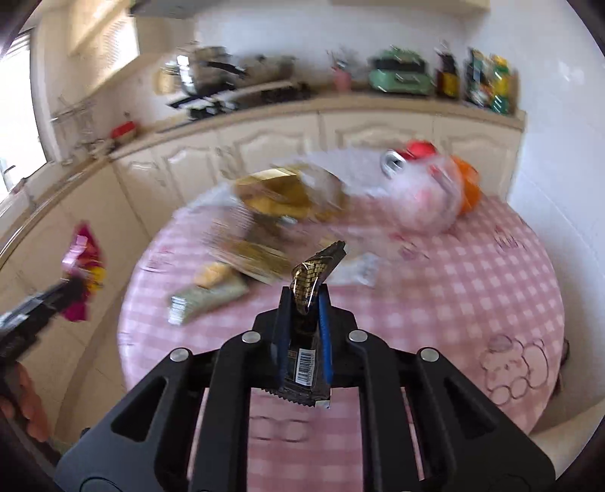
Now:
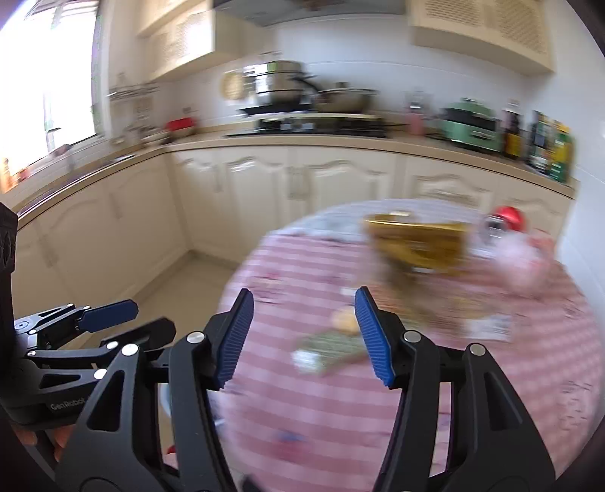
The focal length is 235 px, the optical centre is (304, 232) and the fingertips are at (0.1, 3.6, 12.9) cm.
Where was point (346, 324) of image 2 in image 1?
[202, 279]
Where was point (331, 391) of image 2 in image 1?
[187, 337]
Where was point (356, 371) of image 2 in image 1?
[209, 319]
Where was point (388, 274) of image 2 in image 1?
[249, 229]
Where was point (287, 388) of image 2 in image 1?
[161, 337]
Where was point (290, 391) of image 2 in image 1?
[162, 340]
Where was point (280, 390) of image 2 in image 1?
[156, 339]
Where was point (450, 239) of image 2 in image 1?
[297, 184]
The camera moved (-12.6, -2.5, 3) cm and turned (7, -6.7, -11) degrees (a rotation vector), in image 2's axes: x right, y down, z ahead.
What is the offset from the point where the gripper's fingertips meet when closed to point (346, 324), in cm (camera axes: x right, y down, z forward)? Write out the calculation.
Same point in image 1: (202, 279)
Lens distortion: too large to triangulate
Depth by eye ≈ 20.7 cm
Right of the camera ≈ 4.0 cm
Down from the camera ≈ 8.7 cm
Offset = (right, down, depth) − fingertips = (4.0, 8.7, 20.7) − (0.1, 3.6, 12.9) = (3.9, 5.1, 7.8) cm
Is that point where the fingertips would close? no
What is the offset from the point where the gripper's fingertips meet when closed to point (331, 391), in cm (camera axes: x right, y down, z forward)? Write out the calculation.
Same point in image 1: (187, 337)
Lens distortion: too large to triangulate
Depth by eye ≈ 15.1 cm
Right of the camera ≈ 2.1 cm
Down from the camera ≈ 12.4 cm
Offset = (right, down, depth) − fingertips = (2.1, 12.4, 15.1) − (0.1, 3.6, 12.9) = (2.0, 8.8, 2.2) cm
Is that point where the fingertips would close? no
